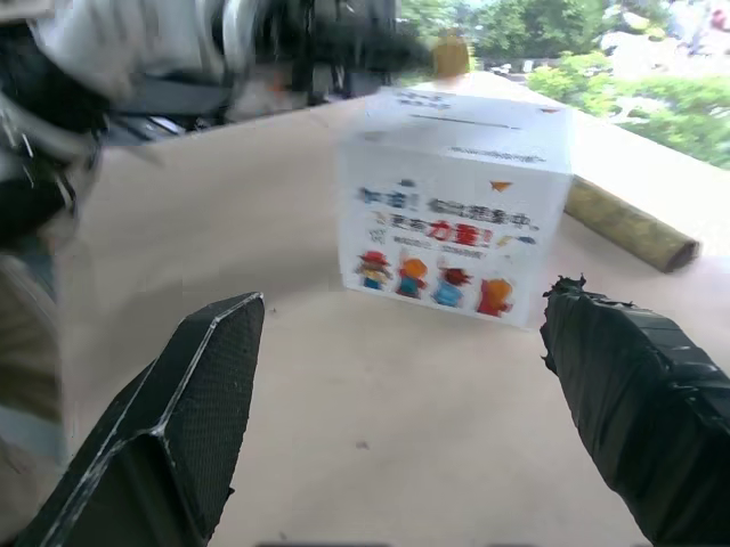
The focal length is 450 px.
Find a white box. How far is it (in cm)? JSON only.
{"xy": [454, 181], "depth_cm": 30.8}
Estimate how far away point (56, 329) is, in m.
0.380
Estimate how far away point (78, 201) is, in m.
0.318
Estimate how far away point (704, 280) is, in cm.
38.7
